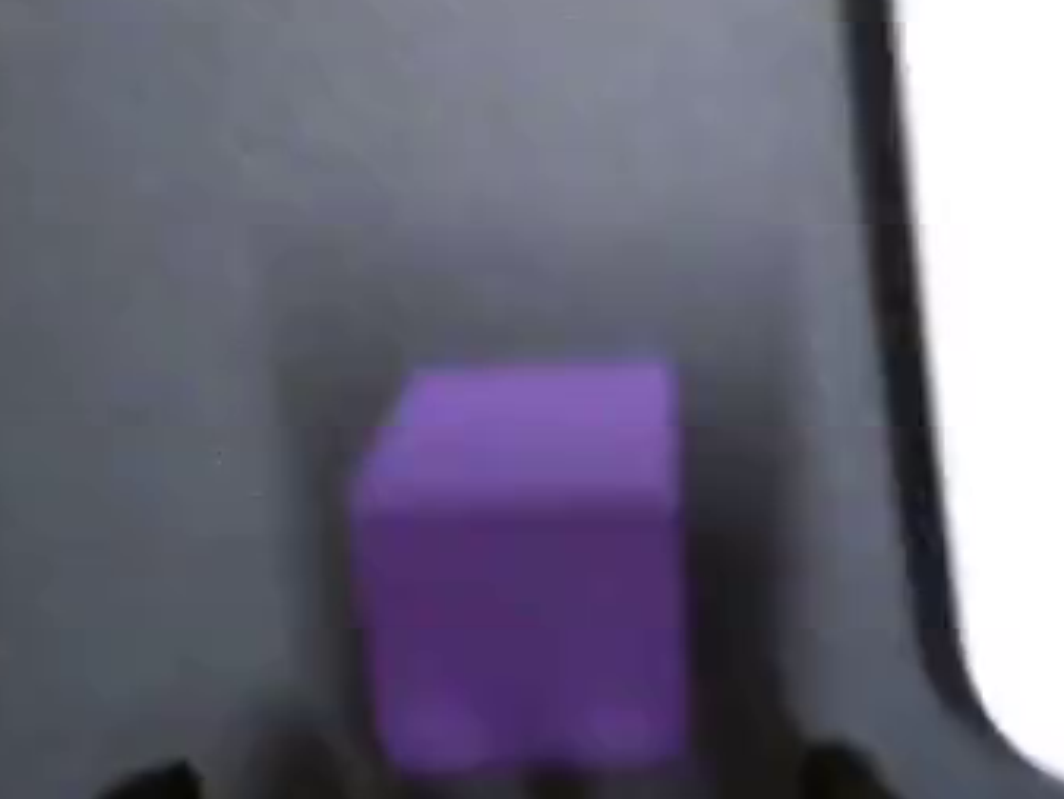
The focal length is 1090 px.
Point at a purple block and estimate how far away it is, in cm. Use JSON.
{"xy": [516, 506], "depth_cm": 7.8}
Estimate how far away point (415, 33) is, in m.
0.10
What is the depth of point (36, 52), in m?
0.10
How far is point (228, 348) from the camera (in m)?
0.11
